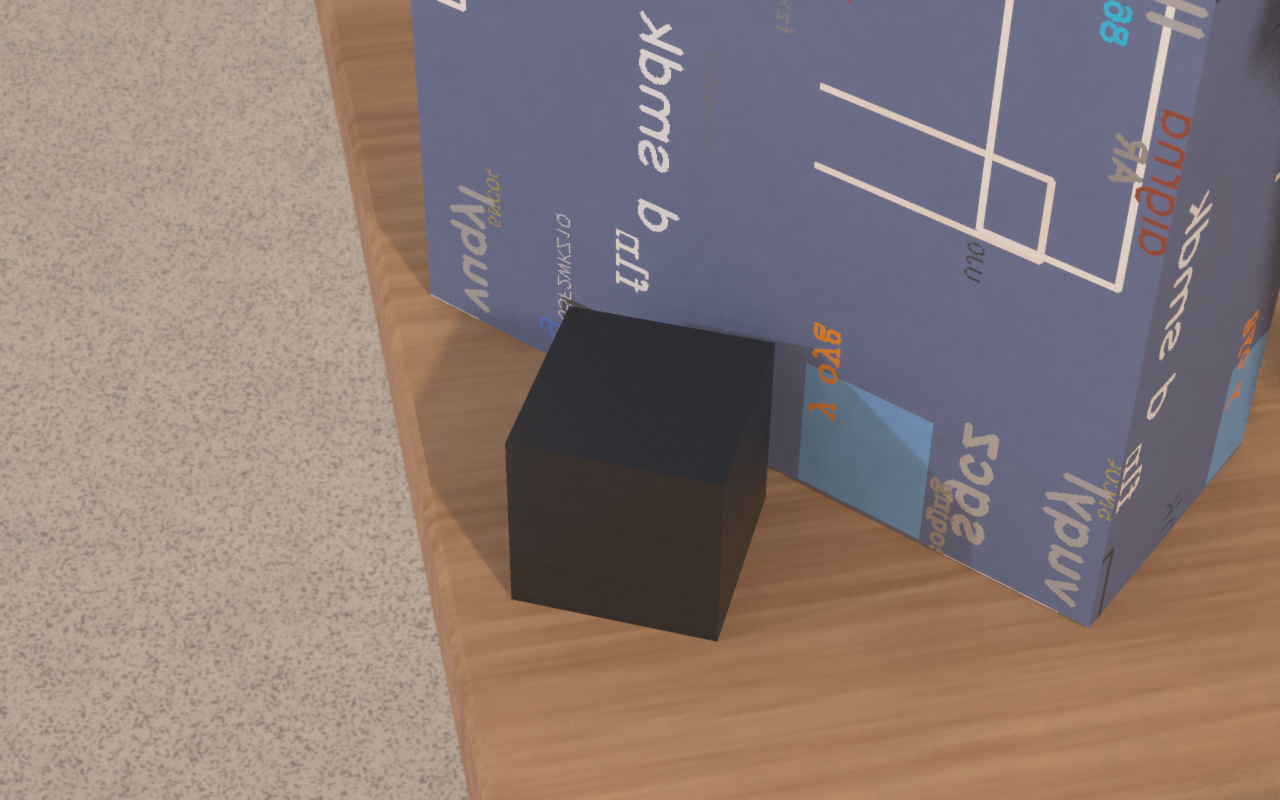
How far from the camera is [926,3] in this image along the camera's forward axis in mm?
360

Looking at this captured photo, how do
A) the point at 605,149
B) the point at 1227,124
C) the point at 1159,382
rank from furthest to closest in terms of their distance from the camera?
1. the point at 605,149
2. the point at 1159,382
3. the point at 1227,124

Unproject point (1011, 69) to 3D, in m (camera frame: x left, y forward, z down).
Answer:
(-0.058, 0.357, -0.052)

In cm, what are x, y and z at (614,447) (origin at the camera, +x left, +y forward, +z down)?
(0.4, 39.4, 0.8)

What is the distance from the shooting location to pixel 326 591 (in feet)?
5.436

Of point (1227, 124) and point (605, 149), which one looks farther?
point (605, 149)

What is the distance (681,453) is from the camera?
393 mm

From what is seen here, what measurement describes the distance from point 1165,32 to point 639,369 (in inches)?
4.60

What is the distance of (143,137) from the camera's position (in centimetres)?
208.2

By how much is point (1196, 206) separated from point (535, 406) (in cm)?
11.8

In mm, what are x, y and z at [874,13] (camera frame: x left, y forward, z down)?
(-38, 368, -62)

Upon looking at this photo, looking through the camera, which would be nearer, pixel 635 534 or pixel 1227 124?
pixel 1227 124

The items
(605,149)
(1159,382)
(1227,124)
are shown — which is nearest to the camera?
(1227,124)

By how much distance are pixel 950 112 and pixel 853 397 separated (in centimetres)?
7.0

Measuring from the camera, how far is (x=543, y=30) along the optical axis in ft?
1.374

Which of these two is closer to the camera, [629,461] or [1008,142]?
[1008,142]

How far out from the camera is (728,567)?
40.9 centimetres

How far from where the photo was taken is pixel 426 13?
0.437 meters

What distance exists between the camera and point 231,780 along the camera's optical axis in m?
1.526

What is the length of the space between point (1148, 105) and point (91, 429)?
152.8 cm

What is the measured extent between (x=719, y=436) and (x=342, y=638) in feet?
4.127

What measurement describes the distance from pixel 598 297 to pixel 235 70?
1.779 m

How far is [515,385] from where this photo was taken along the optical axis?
0.465 metres
